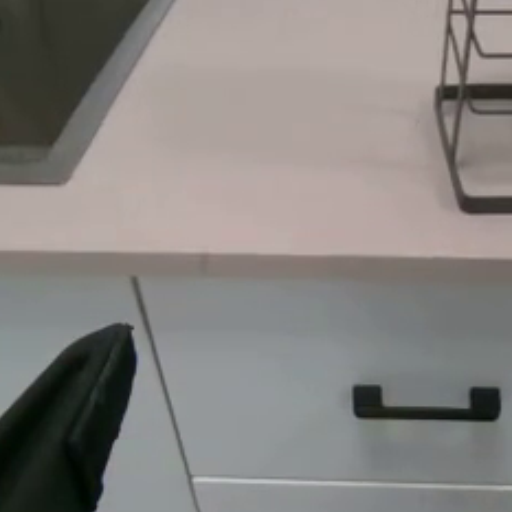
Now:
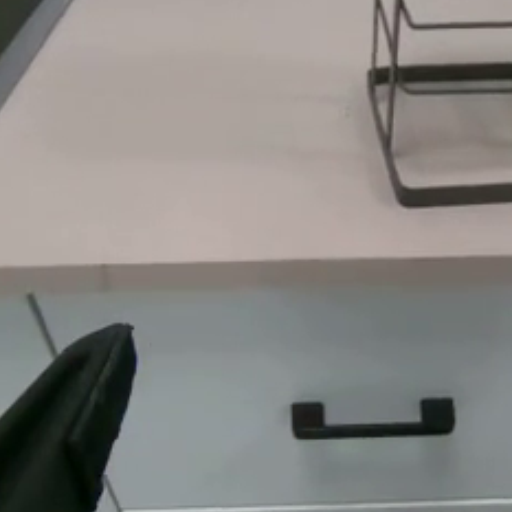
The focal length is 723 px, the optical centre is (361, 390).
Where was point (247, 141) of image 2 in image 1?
[326, 149]
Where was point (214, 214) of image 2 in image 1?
[297, 213]
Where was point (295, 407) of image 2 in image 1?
[356, 389]
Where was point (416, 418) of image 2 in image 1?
[465, 405]
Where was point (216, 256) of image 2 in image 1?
[300, 250]
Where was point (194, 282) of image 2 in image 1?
[279, 272]
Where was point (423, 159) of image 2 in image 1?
[484, 170]
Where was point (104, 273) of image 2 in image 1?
[202, 261]
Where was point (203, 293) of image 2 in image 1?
[284, 282]
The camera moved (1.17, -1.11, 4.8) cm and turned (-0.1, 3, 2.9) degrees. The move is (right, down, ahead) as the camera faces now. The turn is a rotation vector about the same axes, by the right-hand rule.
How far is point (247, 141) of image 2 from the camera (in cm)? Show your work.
Match in image 1: (326, 149)
Lens distortion: small
With the camera's turn undone = (326, 149) rotated by (0.1, -3, -2.9) degrees = (276, 150)
Parallax in x = 276 - 247 = 29 px
Pixels from centre = 276 - 361 = -85 px
Depth = (focal length * move right - pixels from centre * move ahead) / parallax = (723 * 1.17 - (-85) * 4.8) / 29 = (845.91 - (-408)) / 29 = 1253.91 / 29 = 43.2 cm
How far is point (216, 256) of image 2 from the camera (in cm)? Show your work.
Match in image 1: (300, 250)
Lens distortion: small
With the camera's turn undone = (300, 250) rotated by (0.1, -3, -2.9) degrees = (255, 252)
Parallax in x = 255 - 216 = 39 px
Pixels from centre = 255 - 361 = -106 px
Depth = (focal length * move right - pixels from centre * move ahead) / parallax = (723 * 1.17 - (-106) * 4.8) / 39 = (845.91 - (-508.8)) / 39 = 1354.71 / 39 = 34.7 cm
